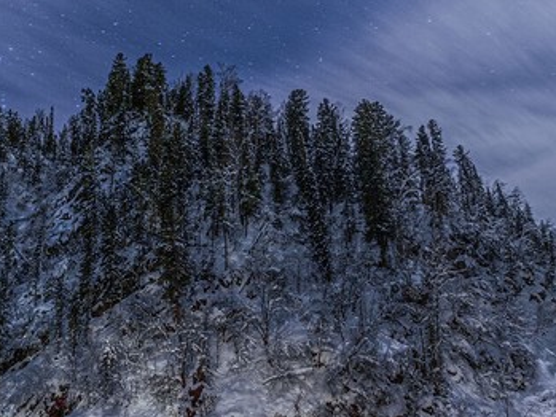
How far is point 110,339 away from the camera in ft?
187

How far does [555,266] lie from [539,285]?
4873 millimetres

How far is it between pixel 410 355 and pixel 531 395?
11106 millimetres

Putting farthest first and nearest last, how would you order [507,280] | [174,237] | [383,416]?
[507,280] → [174,237] → [383,416]

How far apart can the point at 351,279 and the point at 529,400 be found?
19.5 m

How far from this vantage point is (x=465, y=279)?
69.8 m

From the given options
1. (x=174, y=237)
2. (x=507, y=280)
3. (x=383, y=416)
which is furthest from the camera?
(x=507, y=280)

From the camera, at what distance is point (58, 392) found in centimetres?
5268

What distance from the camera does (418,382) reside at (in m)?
54.2

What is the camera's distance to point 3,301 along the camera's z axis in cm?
6099

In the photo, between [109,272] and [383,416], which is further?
[109,272]

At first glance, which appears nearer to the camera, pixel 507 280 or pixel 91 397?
pixel 91 397

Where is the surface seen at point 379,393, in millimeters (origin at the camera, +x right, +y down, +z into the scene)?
(8634, 16453, 52708)

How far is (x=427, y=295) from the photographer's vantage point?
63127 millimetres

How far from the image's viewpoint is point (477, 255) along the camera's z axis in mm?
74890

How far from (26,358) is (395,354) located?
3712 cm

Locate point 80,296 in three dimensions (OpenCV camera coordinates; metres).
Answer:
(-22.48, 10.01, 62.82)

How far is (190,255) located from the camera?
65.9 meters

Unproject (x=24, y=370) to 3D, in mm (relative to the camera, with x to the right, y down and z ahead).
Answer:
(-26100, 16666, 55440)

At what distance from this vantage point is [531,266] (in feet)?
248

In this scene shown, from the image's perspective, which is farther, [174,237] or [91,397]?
[174,237]

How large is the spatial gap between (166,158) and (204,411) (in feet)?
114

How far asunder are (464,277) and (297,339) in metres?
23.5
